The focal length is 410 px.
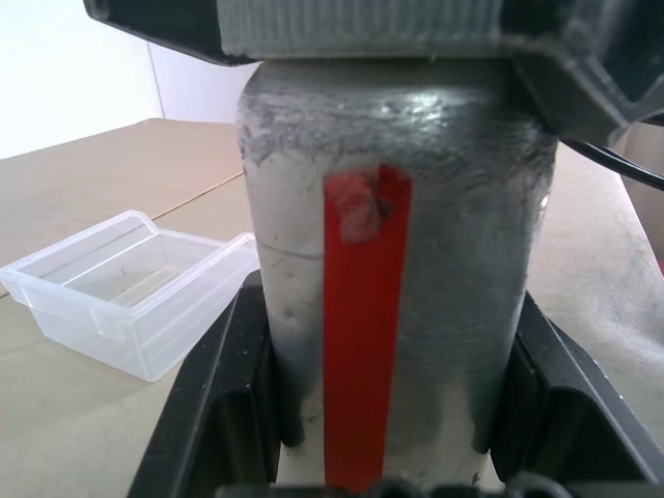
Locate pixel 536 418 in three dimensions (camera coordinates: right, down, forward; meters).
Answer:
(0.030, 0.026, 0.060)

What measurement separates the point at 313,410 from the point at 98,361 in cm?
19.6

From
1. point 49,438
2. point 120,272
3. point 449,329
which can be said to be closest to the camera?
point 449,329

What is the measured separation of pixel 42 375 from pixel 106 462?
8.0cm

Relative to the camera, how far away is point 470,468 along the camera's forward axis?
7.2cm

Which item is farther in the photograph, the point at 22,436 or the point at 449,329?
the point at 22,436

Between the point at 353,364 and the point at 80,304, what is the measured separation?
18.3cm

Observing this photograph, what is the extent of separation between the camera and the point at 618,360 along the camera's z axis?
7.70 inches

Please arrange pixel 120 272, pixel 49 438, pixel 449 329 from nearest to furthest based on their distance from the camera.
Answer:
pixel 449 329
pixel 49 438
pixel 120 272

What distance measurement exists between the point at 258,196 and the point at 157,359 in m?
0.167

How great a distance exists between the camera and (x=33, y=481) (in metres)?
0.155

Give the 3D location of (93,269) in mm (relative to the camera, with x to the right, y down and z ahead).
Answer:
(-154, 14, 260)

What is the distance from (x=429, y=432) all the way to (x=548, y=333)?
0.026 meters

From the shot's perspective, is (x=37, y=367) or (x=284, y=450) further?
(x=37, y=367)

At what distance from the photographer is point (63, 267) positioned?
246 mm

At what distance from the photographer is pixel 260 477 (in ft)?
0.211

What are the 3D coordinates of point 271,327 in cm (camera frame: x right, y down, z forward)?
(-1.0, 1.3, 6.6)

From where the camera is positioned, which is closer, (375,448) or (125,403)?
(375,448)

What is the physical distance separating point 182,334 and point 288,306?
168mm

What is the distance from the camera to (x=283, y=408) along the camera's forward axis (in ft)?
0.230

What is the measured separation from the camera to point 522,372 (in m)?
0.063

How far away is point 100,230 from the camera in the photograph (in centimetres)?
27.0

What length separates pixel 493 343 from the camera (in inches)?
2.38
